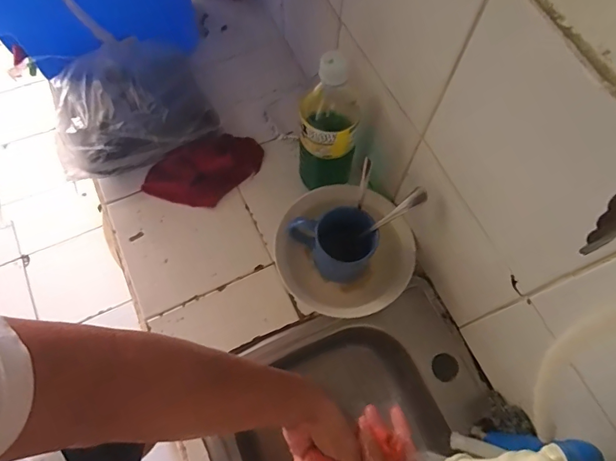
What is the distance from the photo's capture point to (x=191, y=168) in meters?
0.643

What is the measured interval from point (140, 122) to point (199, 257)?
217mm

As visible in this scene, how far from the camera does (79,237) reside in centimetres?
147.1

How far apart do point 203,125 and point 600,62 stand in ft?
1.718

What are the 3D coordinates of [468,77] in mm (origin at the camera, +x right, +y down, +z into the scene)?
(200, -191, 525)

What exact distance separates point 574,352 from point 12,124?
223.5cm

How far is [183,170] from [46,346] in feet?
1.285

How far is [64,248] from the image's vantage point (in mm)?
1460

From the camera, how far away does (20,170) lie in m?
1.816

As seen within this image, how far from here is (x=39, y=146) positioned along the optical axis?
1.827 m

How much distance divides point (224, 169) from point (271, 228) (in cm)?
11.7

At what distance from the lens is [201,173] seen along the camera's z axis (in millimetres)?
642

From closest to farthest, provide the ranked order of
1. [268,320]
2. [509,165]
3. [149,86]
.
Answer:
[509,165], [268,320], [149,86]

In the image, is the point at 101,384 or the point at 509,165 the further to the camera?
the point at 509,165

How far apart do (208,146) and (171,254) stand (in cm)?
17.5

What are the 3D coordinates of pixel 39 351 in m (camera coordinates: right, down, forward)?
(-0.186, 0.084, 0.291)

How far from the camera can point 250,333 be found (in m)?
0.587

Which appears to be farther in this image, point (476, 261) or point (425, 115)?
point (476, 261)

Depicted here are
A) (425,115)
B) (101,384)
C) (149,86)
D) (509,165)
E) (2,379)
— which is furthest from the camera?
(149,86)

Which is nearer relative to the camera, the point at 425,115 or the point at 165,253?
the point at 425,115

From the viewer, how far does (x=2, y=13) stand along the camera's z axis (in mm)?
626

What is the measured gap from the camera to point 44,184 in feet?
5.858

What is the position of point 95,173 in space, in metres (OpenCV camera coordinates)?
(-0.317, -0.085, 0.628)
